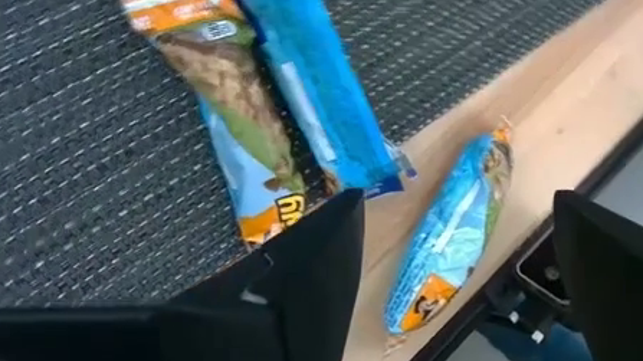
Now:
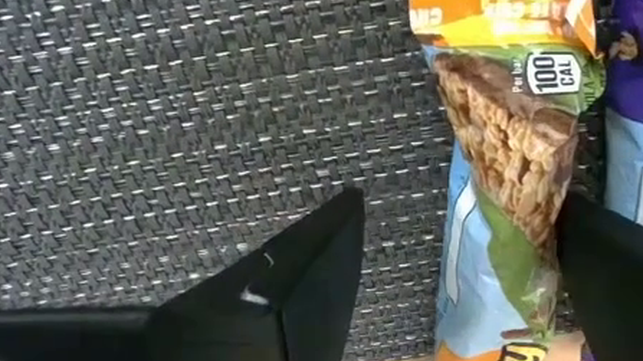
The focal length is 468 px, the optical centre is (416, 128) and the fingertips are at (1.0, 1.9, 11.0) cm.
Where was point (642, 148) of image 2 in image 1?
[274, 54]
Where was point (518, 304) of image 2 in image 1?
[261, 159]
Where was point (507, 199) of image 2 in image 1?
[220, 96]
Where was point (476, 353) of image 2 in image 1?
[260, 211]
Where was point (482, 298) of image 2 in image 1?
[240, 164]
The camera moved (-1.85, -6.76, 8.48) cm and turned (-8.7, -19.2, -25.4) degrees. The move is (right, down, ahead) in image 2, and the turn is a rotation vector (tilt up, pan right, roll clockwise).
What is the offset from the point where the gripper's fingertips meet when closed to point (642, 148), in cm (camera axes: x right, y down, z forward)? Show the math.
Same point in image 1: (274, 54)
Lens distortion: small
With the camera's turn undone = (274, 54) rotated by (8.7, 19.2, 25.4) degrees = (489, -37)
Parallax in y = -37 - 148 = -185 px
Pixels from centre = -37 - 128 = -165 px
Depth = (focal length * move down - pixels from centre * move ahead) / parallax = (468 * (-6.76) - (-165) * 8.48) / (-185) = (-3163.68 - (-1399.2)) / (-185) = -1764.48 / (-185) = 9.5 cm
Right of the camera = (x - centre x) * depth / focal length = (642 - 416) * 9.5 / 468 = 4.6 cm
Down from the camera = (y - centre y) * depth / focal length = (148 - 128) * 9.5 / 468 = 0.4 cm
From the fingertips = (right, down, depth) - fingertips = (4.6, 0.4, 9.5) - (1.0, 1.9, 11.0) = (3.6, -1.5, -1.5) cm
If I closed now, would that point be between the fingertips? no
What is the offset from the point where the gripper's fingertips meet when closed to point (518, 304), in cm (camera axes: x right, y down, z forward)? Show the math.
Same point in image 1: (261, 159)
Lens distortion: small
With the camera's turn undone = (261, 159) rotated by (8.7, 19.2, 25.4) degrees = (435, 57)
Parallax in y = 57 - 304 = -247 px
Pixels from centre = 57 - 128 = -71 px
Depth = (focal length * move down - pixels from centre * move ahead) / parallax = (468 * (-6.76) - (-71) * 8.48) / (-247) = (-3163.68 - (-602.08)) / (-247) = -2561.6 / (-247) = 10.4 cm
Right of the camera = (x - centre x) * depth / focal length = (518 - 416) * 10.4 / 468 = 2.3 cm
Down from the camera = (y - centre y) * depth / focal length = (304 - 128) * 10.4 / 468 = 3.9 cm
From the fingertips = (right, down, depth) - fingertips = (2.3, 3.9, 10.4) - (1.0, 1.9, 11.0) = (1.3, 2.0, -0.6) cm
If I closed now, would that point be between the fingertips? maybe
